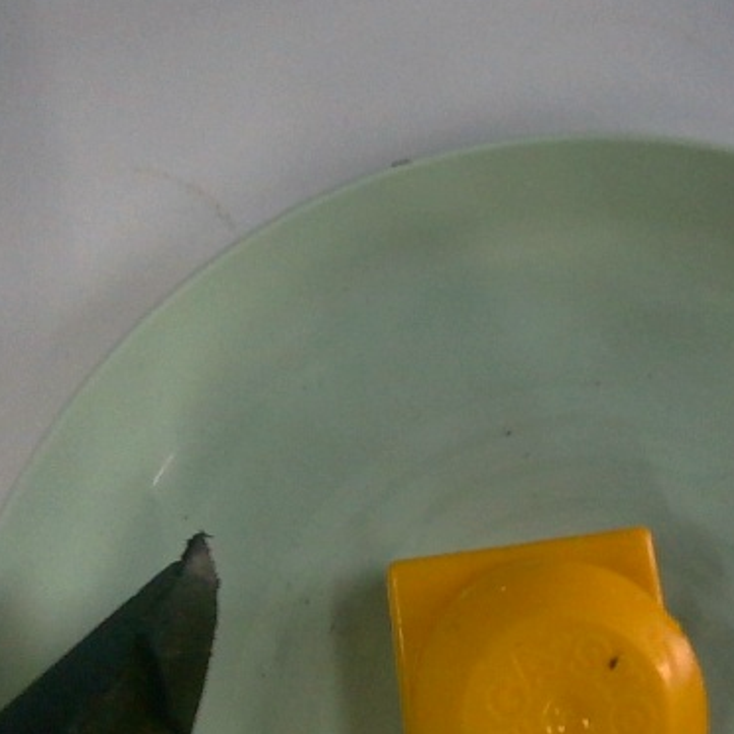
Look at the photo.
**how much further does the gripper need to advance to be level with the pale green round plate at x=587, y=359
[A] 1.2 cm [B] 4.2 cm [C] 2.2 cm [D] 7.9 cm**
B

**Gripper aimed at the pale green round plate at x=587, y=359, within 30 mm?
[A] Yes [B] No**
A

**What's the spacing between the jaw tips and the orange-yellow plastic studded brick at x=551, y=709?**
1.9 cm

